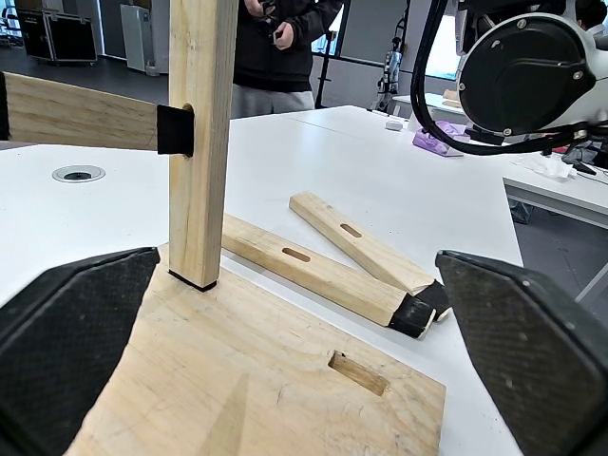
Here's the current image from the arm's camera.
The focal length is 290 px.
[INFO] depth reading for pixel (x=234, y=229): 11.6 inches
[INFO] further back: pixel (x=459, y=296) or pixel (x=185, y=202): Pixel (x=185, y=202)
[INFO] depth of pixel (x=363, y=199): 18.1 inches
